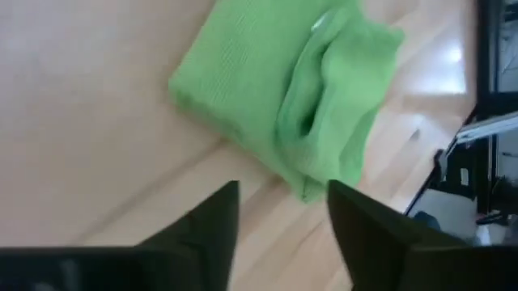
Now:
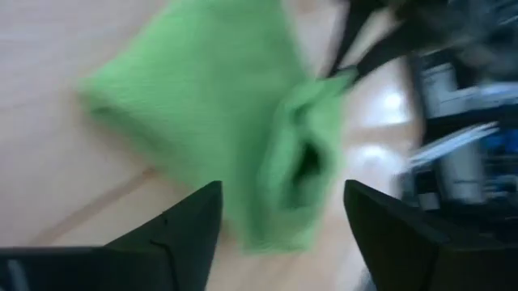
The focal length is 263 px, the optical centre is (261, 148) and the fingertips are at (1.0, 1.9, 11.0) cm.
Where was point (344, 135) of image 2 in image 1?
[394, 100]
